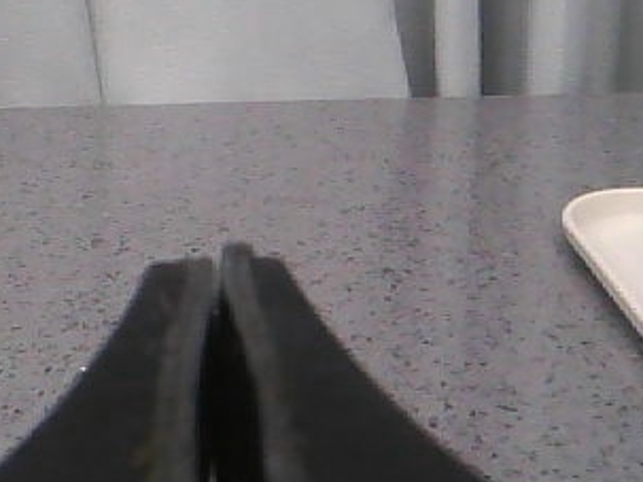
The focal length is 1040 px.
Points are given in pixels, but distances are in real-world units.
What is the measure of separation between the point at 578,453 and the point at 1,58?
43.7 cm

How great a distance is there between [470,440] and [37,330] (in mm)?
155

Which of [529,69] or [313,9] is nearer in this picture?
[313,9]

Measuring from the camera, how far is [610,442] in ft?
1.036

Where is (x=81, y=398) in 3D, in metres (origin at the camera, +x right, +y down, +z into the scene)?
(-0.020, 0.013, 0.086)

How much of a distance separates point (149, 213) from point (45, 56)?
198 millimetres

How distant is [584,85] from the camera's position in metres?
0.678

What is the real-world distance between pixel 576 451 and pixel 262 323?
22.7 centimetres

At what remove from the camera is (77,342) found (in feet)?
1.188

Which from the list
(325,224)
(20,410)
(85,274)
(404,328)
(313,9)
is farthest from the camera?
(313,9)

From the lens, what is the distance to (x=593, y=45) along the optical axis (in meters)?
0.673

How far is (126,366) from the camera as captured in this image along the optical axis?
0.304 ft

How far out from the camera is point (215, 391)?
10.9cm

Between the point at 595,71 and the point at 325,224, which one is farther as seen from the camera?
the point at 595,71

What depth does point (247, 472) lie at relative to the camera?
91mm

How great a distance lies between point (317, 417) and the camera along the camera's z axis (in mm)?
84

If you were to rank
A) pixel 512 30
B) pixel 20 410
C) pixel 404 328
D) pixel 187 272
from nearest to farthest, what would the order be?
pixel 187 272
pixel 20 410
pixel 404 328
pixel 512 30

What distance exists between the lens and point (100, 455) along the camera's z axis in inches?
3.02

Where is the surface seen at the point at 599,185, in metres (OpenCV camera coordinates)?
(0.129, -0.027, 0.504)

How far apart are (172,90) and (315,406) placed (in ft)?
1.880

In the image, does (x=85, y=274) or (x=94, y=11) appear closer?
(x=85, y=274)

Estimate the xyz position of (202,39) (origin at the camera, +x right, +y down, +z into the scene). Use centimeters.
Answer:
(-7.2, -12.3, 62.9)
